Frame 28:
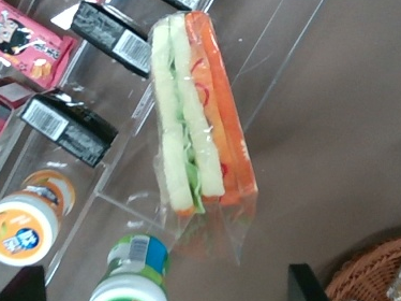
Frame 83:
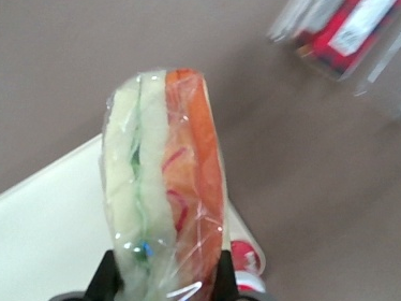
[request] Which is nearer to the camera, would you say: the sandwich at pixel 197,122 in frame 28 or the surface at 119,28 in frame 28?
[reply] the sandwich at pixel 197,122 in frame 28
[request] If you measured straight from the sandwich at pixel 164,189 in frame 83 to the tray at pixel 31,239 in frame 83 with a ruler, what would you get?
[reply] 44.8cm
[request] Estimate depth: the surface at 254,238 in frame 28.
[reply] 52.1cm
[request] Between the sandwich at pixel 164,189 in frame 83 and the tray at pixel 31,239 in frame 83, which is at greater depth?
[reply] the tray
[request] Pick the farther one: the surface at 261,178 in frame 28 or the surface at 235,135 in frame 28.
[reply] the surface at 261,178 in frame 28
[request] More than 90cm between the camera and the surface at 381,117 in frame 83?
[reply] no
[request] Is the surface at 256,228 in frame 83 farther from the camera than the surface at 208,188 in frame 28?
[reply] yes
